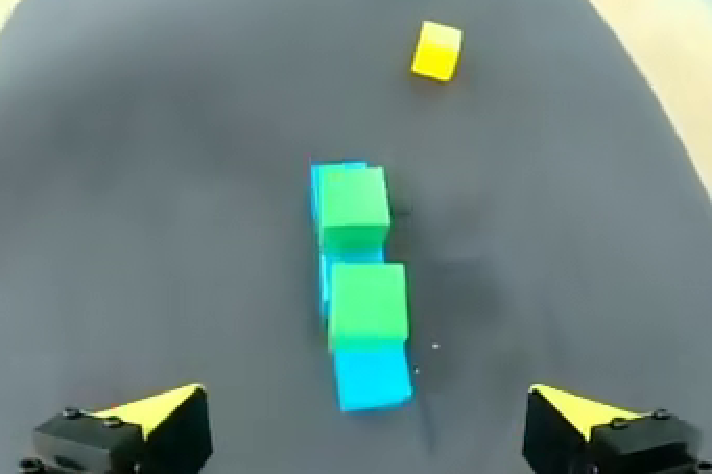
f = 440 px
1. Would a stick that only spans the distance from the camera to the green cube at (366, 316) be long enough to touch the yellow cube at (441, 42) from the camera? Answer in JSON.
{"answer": "no"}
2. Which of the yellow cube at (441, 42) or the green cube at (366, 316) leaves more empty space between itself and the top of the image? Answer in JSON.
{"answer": "the green cube"}
